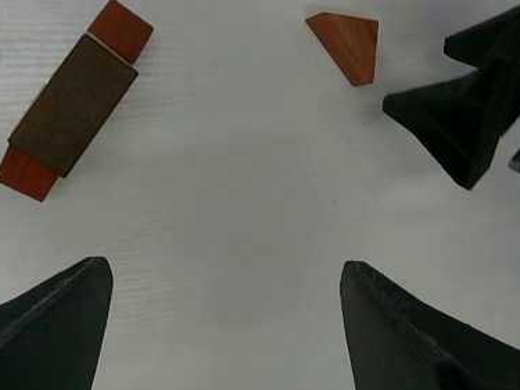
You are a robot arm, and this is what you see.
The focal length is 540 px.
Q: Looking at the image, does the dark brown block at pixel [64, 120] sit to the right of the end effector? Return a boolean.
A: False
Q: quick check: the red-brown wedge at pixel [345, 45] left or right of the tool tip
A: Right.
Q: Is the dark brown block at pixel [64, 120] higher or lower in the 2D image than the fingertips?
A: Higher.
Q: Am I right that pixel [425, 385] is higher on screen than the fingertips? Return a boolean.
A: False.
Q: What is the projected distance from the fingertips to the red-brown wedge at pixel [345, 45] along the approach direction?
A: 231 mm.
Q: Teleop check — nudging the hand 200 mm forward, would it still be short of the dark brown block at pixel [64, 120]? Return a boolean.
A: False
